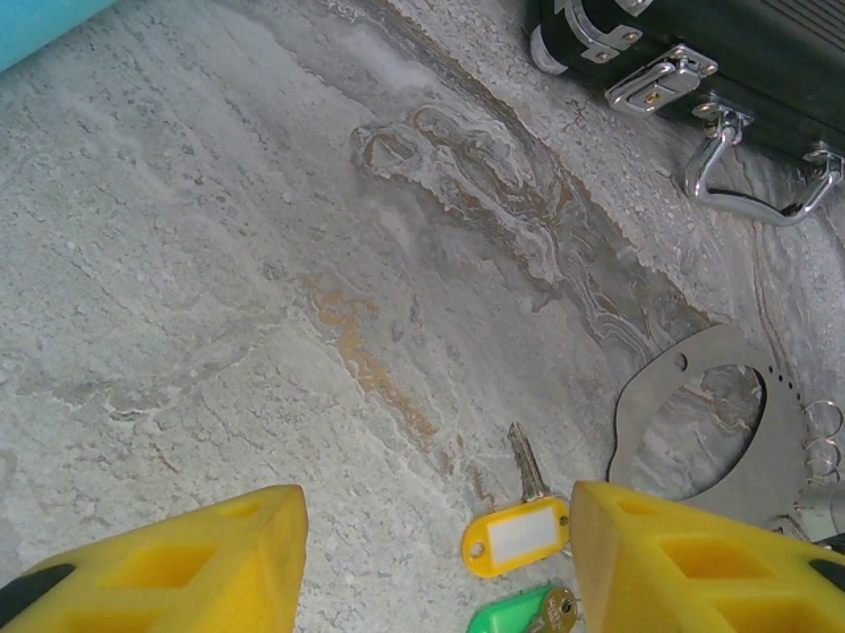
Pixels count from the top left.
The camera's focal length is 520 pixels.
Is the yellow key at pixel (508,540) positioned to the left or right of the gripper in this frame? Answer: Right.
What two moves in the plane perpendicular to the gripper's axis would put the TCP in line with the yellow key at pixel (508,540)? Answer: 3 centimeters right; 9 centimeters down.
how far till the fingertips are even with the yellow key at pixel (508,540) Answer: 7 centimeters.
